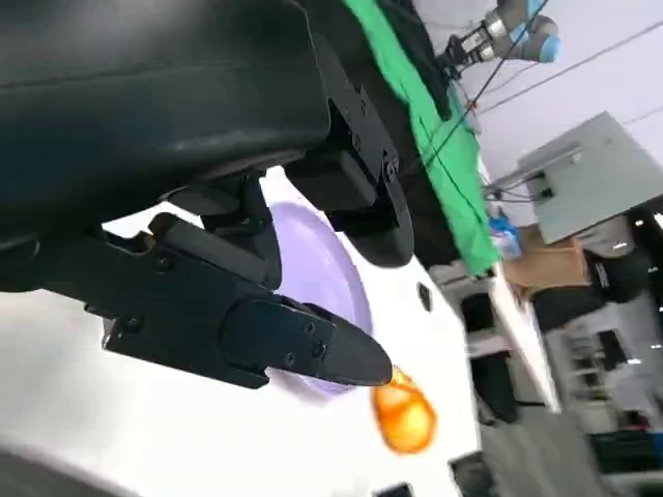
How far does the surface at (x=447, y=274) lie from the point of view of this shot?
Measured from the camera, the surface at (x=447, y=274) is 1.03 m away.

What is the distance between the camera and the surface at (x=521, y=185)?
Seen from the camera, the surface at (x=521, y=185) lies at a depth of 1.64 m.

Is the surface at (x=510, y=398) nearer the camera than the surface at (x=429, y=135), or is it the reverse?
Looking at the surface at (x=510, y=398) and the surface at (x=429, y=135), what sits nearer the lens is the surface at (x=429, y=135).

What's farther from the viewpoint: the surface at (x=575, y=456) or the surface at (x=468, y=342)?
Of the surface at (x=575, y=456) and the surface at (x=468, y=342), the camera is farther from the surface at (x=575, y=456).

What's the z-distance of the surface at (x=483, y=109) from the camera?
Relative to the camera, the surface at (x=483, y=109) sits at a depth of 2.11 m.

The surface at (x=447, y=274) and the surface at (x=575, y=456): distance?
The real-world distance between the surface at (x=447, y=274) and the surface at (x=575, y=456) is approximately 4.96 m.

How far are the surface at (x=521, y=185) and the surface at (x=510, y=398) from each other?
The straight-line distance between the surface at (x=521, y=185) and the surface at (x=510, y=398) is 1.05 m.

